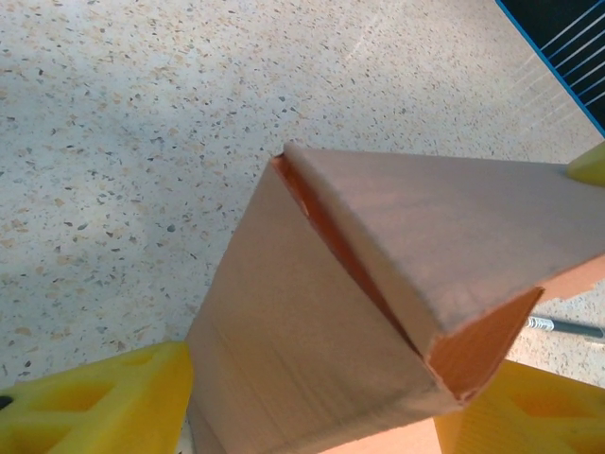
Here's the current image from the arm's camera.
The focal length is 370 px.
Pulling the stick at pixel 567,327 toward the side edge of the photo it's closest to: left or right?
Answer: Right
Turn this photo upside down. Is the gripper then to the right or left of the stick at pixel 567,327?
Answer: Right
